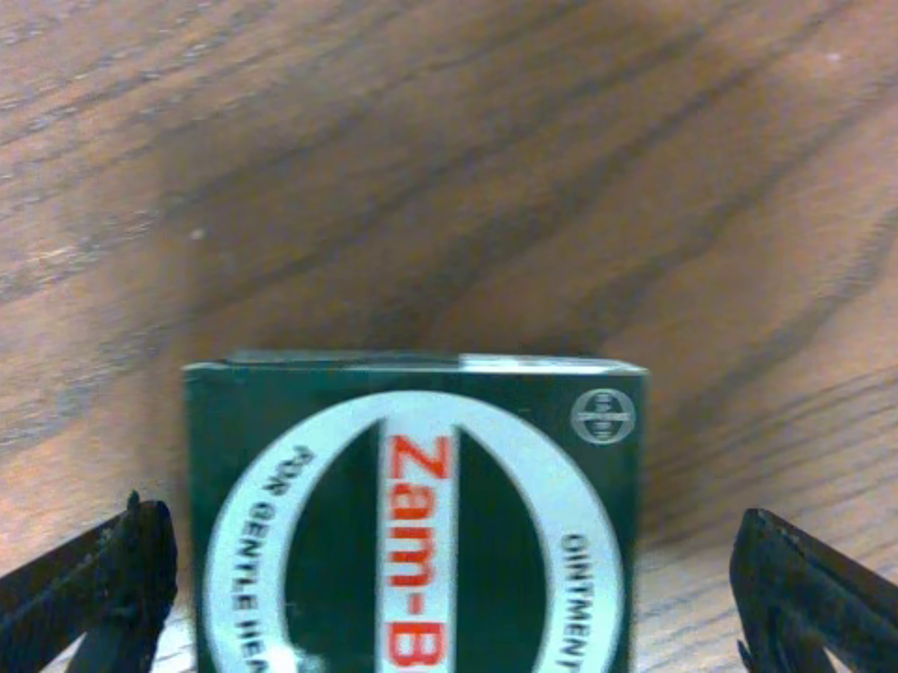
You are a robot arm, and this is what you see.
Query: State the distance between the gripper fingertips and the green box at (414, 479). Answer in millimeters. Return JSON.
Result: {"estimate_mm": 21}
